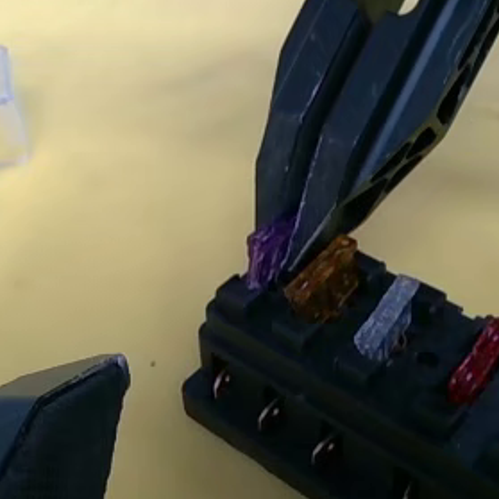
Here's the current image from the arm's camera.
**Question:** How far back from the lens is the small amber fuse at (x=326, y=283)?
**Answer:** Looks like 0.140 m.

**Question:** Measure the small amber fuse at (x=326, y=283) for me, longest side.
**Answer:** It's about 0.017 m long.

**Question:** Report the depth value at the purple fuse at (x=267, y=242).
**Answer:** 0.143 m or so.

